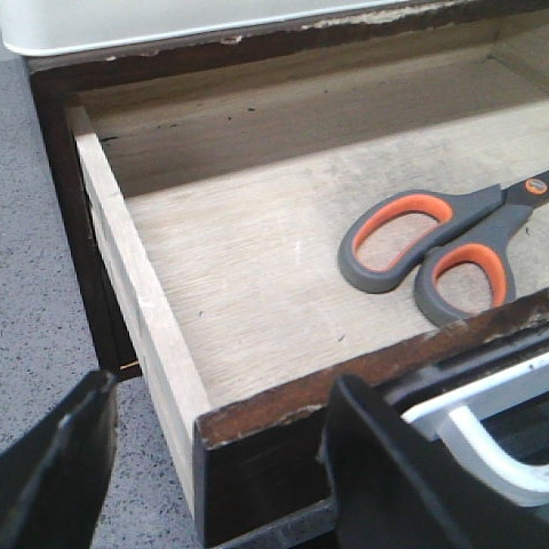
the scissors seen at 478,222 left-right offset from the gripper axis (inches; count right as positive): +5.3
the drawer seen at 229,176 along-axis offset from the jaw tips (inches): 8.5
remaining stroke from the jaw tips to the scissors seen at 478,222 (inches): 7.1
